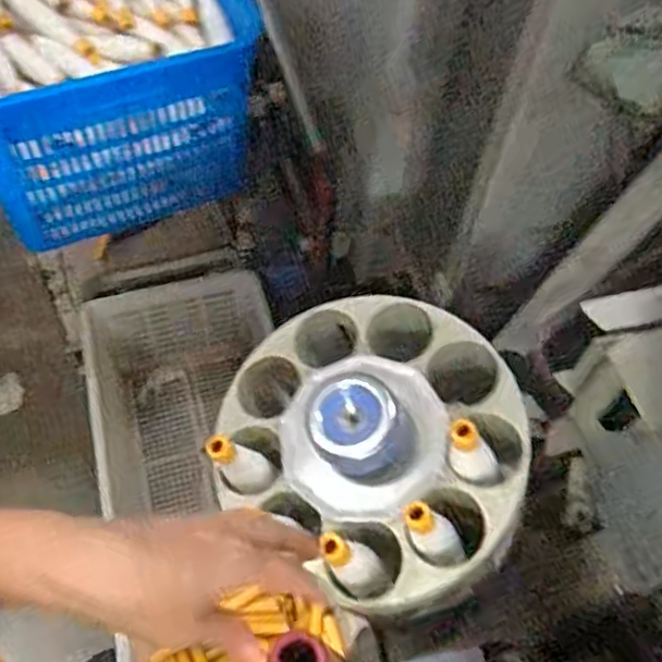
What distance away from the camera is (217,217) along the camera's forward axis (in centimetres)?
141.4

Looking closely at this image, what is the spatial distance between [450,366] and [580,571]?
0.275 meters

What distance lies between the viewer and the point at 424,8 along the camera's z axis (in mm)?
1181

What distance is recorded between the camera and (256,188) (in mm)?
1343

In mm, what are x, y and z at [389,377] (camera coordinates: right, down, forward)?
(48, 38, 579)

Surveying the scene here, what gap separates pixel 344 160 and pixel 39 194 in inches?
24.07

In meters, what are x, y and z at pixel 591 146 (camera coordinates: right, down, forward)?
(0.325, -0.231, 0.869)

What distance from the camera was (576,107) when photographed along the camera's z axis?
0.809m

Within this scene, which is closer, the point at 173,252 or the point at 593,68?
the point at 593,68

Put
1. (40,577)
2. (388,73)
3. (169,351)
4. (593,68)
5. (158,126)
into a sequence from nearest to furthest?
1. (40,577)
2. (593,68)
3. (158,126)
4. (388,73)
5. (169,351)

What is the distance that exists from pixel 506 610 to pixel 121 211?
28.45 inches

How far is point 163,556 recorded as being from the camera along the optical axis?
1.064ft

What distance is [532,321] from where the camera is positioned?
35.34 inches

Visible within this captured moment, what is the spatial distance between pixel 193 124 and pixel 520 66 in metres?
0.424

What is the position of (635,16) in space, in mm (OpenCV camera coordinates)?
(311, -322, 712)

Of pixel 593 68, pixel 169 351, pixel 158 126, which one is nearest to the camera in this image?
pixel 593 68

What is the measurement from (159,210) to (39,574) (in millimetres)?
804

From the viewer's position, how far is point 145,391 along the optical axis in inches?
56.38

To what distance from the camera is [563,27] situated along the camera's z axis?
73.4 centimetres

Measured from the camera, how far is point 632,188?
0.794 m

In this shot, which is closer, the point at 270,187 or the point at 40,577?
the point at 40,577

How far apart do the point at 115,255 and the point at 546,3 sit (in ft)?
3.196

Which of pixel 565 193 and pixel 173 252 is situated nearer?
pixel 565 193
